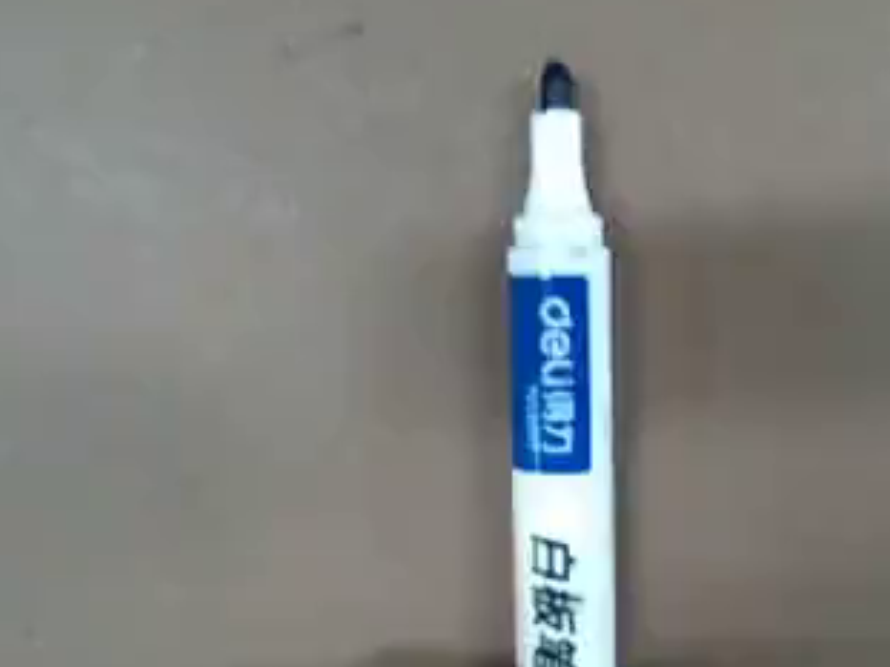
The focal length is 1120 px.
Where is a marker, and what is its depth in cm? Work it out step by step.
Location: (556, 270)
Endpoints: (514, 521), (611, 520)
Size in the image = √((611 − 514)² + (521 − 520)²) = 97 px
Actual size ≈ 1.4 cm
Distance from the camera = focal length × actual size / size in the image = 1120 × 1.4 / 97 = 16.2 cm
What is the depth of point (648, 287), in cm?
16.8
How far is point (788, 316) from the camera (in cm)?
16.9
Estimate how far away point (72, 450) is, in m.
0.170
